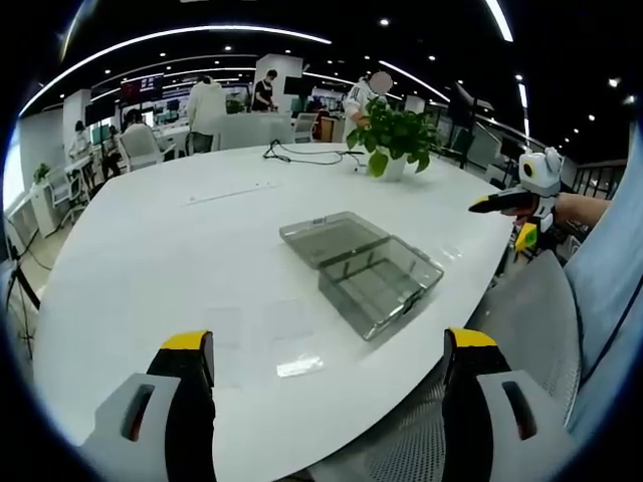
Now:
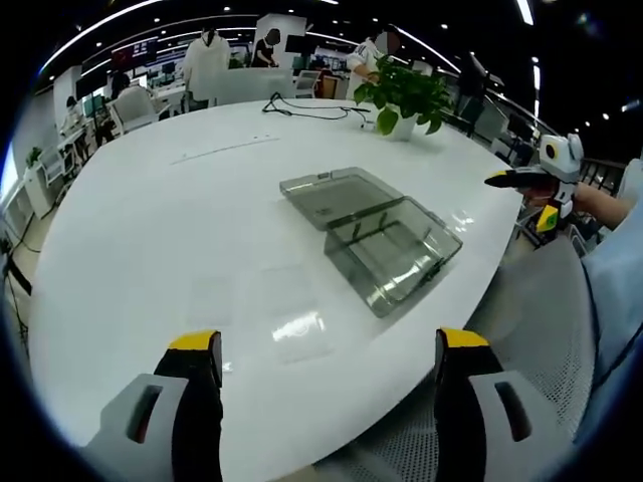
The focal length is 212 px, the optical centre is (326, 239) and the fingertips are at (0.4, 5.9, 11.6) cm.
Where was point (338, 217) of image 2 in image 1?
[330, 257]
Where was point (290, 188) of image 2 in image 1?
[289, 233]
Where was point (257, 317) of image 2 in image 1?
[258, 344]
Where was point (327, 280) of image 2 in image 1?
[320, 312]
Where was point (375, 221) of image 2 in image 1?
[363, 259]
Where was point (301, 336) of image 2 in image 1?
[297, 360]
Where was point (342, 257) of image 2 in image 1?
[333, 292]
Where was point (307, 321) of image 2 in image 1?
[303, 348]
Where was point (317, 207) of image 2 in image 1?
[312, 249]
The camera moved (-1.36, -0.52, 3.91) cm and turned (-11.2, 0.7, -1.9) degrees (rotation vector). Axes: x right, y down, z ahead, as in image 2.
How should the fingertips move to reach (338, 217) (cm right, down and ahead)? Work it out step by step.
In image 1: (330, 257)
Lens distortion: too large to triangulate
Depth by eye: about 27.0 cm
Right of the camera = (x - centre x) * depth / focal length = (338 - 326) * 27.0 / 212 = 1.5 cm
Down from the camera = (y - centre y) * depth / focal length = (217 - 239) * 27.0 / 212 = -2.8 cm
From the fingertips = (right, down, depth) - fingertips = (1.5, -2.8, 27.0) - (0.4, 5.9, 11.6) = (1.1, -8.7, 15.4) cm
Between the fingers? no
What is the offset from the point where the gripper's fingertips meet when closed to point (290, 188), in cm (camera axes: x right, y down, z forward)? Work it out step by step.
In image 1: (289, 233)
Lens distortion: small
Without the rotation = (289, 233) rotated by (11.2, -0.7, 1.9) degrees = (286, 189)
Parallax in x = 286 - 290 = -4 px, too small to triangulate
Depth by eye: about 30.0 cm
Right of the camera: about -5.2 cm
Down from the camera: about -7.5 cm
From the fingertips = (right, down, depth) - fingertips = (-5.2, -7.5, 30.0) - (0.4, 5.9, 11.6) = (-5.6, -13.4, 18.4) cm
Between the fingers? no
